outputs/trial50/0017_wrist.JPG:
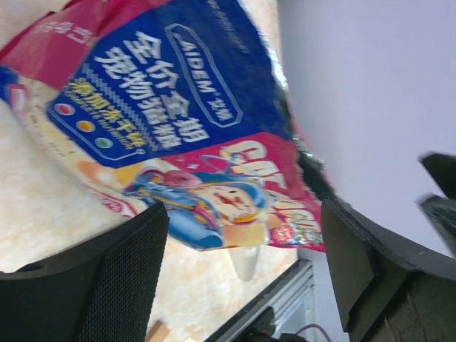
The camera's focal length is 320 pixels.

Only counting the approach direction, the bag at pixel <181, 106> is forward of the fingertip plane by 9.5 centimeters.
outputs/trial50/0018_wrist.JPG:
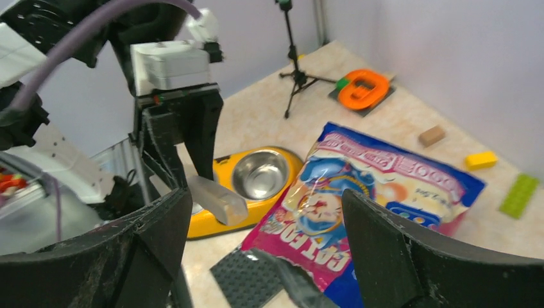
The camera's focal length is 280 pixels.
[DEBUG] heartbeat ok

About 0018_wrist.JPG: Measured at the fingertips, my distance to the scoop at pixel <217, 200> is 11.0 centimeters.
